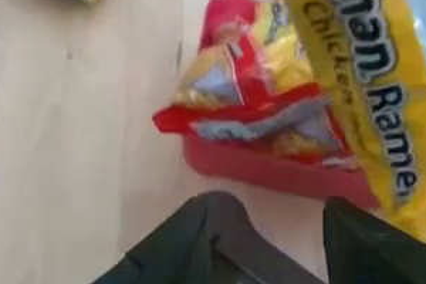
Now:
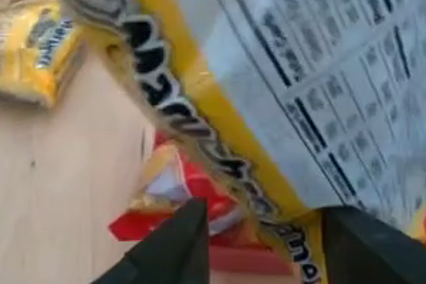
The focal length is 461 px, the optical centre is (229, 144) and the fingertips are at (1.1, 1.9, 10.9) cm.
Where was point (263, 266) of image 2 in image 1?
[297, 181]
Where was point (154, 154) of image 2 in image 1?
[199, 56]
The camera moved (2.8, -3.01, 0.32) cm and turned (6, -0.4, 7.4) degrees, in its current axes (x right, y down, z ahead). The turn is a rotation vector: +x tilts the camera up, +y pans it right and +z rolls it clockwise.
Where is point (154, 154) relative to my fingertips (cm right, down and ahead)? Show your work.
Match in image 1: (199, 56)
Lens distortion: small
With the camera's turn undone = (199, 56) rotated by (-6, 0.4, -7.4) degrees = (195, 109)
Disparity in y = 109 − 154 = -45 px
Pixels from centre = 109 − 144 = -35 px
Depth = (focal length × move down − pixels from centre × move ahead) / disparity = (461 × (-3.01) − (-35) × 0.32) / (-45) = (-1387.61 − (-11.2)) / (-45) = -1376.41 / (-45) = 30.6 cm
Right of the camera = (x − centre x) × depth / focal length = (154 − 229) × 30.6 / 461 = -5.0 cm
Down from the camera = (y − centre y) × depth / focal length = (154 − 144) × 30.6 / 461 = 0.7 cm
From the fingertips = (right, down, depth) − fingertips = (-5.0, 0.7, 30.6) − (1.1, 1.9, 10.9) = (-6.1, -1.2, 19.7) cm
Would the fingertips close on that exact spot? no
